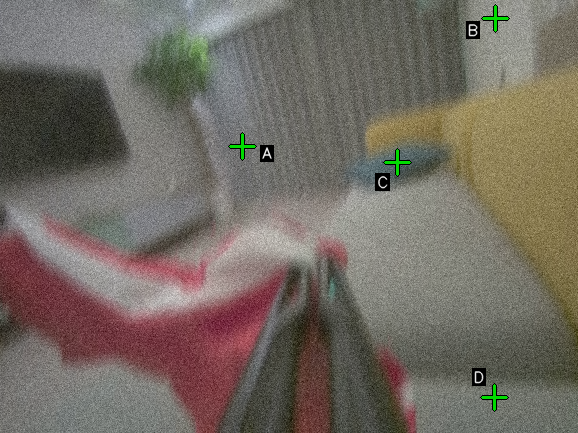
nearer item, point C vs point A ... Point C
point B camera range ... 171cm
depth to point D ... 27cm
